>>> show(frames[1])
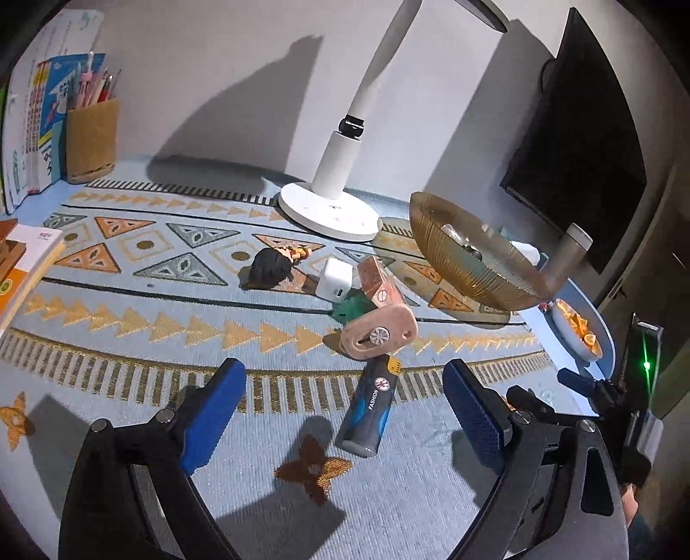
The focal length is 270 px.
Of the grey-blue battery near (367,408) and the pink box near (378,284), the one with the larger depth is the pink box.
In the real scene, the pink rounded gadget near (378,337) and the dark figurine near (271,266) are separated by 10.0 centimetres, point to point.
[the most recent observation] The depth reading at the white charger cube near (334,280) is 22.3 centimetres.
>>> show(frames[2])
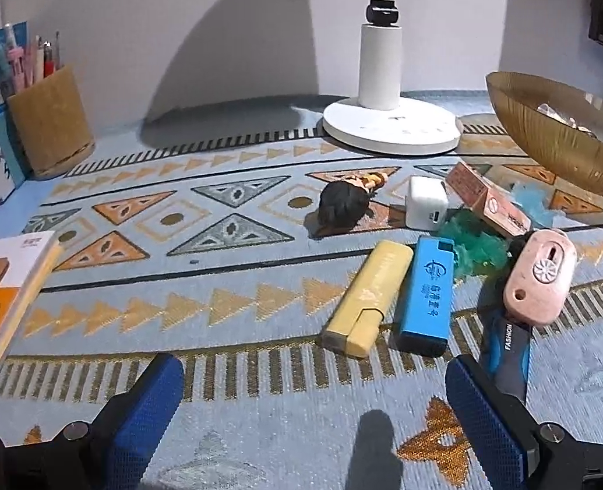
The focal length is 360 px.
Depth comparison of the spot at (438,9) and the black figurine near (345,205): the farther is the spot at (438,9).
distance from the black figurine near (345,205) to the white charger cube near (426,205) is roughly 5.5 centimetres
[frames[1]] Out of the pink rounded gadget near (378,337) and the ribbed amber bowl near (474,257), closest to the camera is the pink rounded gadget.
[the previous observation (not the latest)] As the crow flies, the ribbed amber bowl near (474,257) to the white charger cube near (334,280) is 15.6 centimetres.
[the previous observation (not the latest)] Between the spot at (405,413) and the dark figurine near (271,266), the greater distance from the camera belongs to the dark figurine near (271,266).
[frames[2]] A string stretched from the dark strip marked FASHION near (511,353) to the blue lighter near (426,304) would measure 5.0 centimetres.
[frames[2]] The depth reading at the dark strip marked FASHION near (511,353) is 14.3 centimetres.
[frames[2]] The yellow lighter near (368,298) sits 17.6 centimetres from the camera.
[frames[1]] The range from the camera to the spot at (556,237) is 67.4 centimetres.
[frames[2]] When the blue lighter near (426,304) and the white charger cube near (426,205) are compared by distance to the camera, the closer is the blue lighter.
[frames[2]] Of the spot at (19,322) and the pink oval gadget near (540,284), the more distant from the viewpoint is the spot at (19,322).
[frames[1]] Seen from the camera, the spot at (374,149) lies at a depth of 42.0 centimetres.
